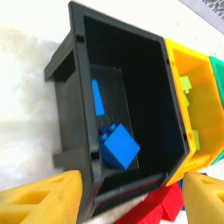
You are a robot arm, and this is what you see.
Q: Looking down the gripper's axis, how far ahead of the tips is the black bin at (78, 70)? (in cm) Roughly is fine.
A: 6
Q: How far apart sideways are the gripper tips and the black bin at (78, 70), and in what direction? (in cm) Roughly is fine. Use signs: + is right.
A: -4
